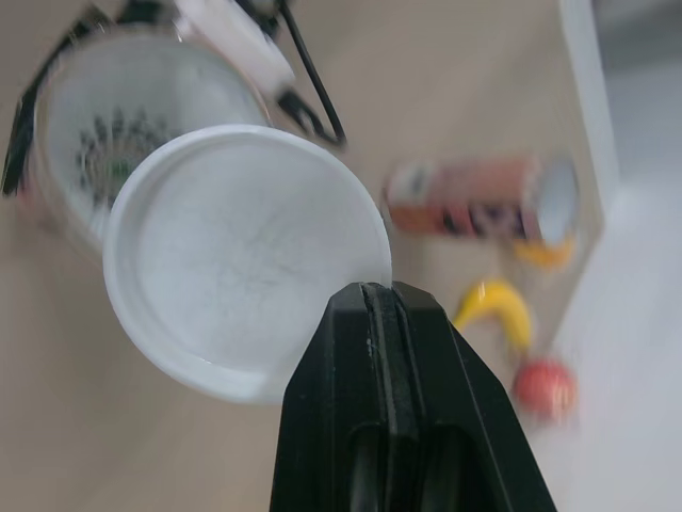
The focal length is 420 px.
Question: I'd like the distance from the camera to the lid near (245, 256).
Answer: about 11.0 cm

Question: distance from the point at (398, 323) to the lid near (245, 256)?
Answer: about 5.1 cm

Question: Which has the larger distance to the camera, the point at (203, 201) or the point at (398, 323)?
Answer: the point at (203, 201)

